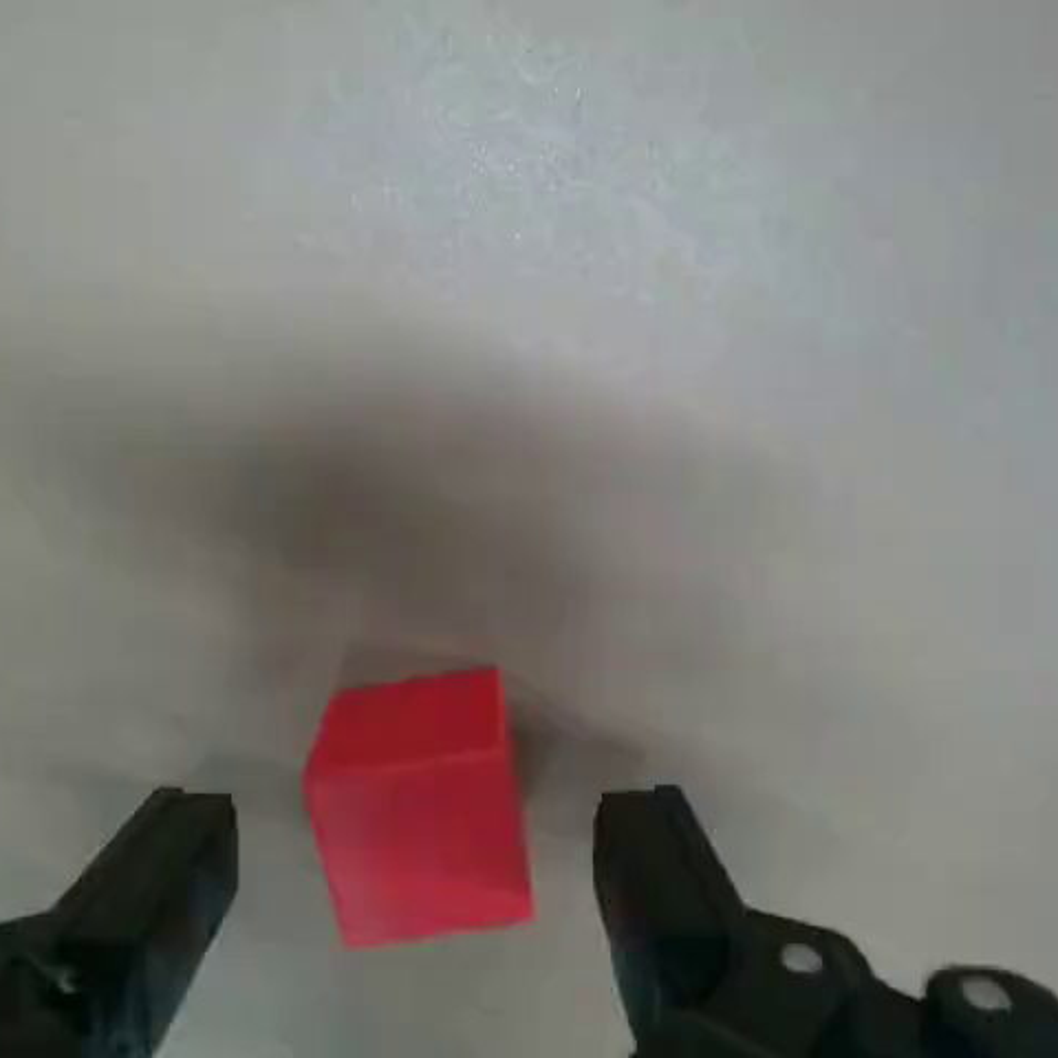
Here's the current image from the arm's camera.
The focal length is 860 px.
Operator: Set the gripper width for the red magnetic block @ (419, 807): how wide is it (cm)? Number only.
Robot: 3.5
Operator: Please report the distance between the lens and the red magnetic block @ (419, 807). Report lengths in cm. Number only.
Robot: 14.0
